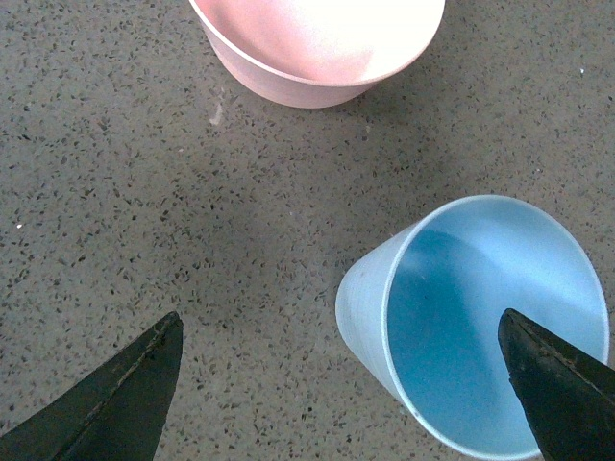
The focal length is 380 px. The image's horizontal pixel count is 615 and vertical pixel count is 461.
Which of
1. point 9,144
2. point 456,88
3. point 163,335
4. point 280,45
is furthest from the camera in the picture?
point 456,88

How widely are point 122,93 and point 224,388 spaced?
14.3cm

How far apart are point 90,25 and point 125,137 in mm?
58

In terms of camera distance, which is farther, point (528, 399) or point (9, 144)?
point (9, 144)

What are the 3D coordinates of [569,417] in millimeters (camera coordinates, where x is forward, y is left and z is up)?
(77, -53, -37)

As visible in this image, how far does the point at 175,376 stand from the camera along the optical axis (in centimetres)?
9.4

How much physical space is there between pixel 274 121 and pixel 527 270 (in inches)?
5.13

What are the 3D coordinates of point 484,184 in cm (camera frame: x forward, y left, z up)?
(21.3, -9.9, 2.8)

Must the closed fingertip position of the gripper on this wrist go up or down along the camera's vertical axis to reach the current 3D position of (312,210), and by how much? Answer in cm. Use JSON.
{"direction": "up", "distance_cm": 3.4}

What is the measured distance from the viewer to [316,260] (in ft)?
0.61

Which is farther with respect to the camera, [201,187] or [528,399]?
[201,187]

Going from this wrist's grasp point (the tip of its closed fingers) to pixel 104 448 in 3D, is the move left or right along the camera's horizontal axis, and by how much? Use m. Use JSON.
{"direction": "left", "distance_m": 0.044}

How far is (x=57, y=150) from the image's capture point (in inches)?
6.58

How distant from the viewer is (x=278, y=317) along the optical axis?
17.7 cm

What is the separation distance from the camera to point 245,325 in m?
0.17

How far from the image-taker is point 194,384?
0.17 m

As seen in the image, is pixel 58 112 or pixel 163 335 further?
pixel 58 112

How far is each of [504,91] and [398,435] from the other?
20.1 centimetres

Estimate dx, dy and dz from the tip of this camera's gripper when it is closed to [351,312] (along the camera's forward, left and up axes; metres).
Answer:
(0.042, -0.008, -0.006)

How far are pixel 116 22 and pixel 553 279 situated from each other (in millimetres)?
217

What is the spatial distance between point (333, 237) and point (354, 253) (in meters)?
0.01

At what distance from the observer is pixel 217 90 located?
18.7cm

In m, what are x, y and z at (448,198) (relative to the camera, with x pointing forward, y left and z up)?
(0.207, -0.076, 0.020)

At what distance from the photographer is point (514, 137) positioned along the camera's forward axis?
0.22 meters

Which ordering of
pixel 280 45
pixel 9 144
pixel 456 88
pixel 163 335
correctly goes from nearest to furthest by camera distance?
pixel 163 335 < pixel 9 144 < pixel 280 45 < pixel 456 88

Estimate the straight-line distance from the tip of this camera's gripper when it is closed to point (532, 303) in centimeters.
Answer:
8.0

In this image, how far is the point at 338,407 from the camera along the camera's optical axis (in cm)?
17.7
